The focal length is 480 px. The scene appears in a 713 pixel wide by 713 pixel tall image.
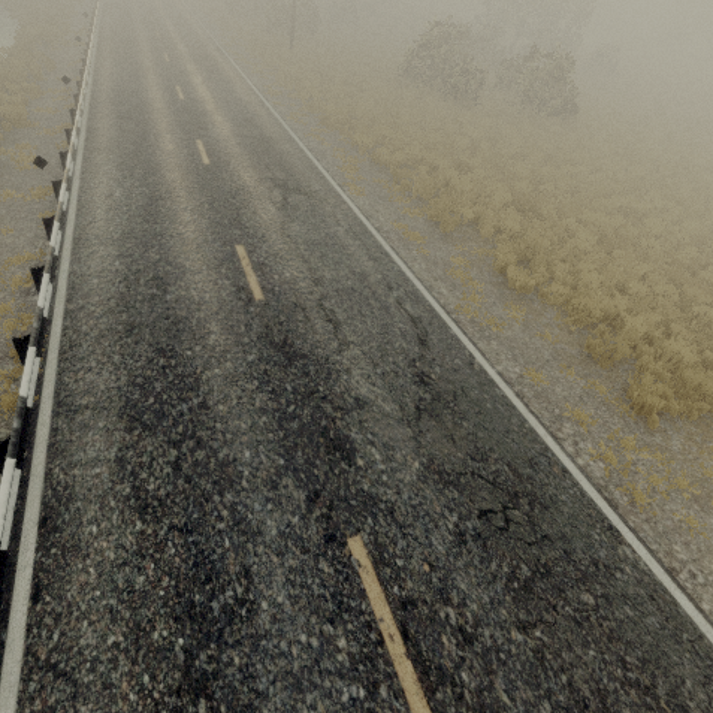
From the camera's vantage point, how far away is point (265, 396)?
24.6ft

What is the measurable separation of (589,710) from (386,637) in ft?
6.83

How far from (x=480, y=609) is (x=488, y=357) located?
4.85 meters

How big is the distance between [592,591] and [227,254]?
8.89 meters

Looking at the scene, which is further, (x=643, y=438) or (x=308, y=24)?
(x=308, y=24)

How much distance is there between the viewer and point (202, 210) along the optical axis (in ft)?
39.4

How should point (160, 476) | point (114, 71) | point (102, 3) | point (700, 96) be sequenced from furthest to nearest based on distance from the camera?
1. point (102, 3)
2. point (700, 96)
3. point (114, 71)
4. point (160, 476)

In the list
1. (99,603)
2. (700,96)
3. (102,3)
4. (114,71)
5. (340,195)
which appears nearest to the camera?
(99,603)

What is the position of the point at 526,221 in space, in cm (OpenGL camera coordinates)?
(507, 404, -1437)

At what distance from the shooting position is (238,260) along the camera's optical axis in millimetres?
10370

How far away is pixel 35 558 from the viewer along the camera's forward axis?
17.6ft

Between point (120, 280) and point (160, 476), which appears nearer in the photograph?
point (160, 476)

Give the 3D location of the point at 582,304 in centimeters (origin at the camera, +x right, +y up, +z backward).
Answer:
(485, 115, -1051)

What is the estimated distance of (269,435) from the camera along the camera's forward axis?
6.94 m

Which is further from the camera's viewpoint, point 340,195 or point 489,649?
point 340,195

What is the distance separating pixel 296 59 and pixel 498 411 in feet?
94.5

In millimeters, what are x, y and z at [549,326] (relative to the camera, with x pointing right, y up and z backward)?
(4151, 666, -10517)

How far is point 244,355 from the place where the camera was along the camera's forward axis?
8139 millimetres

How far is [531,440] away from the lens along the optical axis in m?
7.71

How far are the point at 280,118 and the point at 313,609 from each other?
19.0 meters

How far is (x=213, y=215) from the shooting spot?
11.8 meters

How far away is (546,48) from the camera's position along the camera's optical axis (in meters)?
35.0
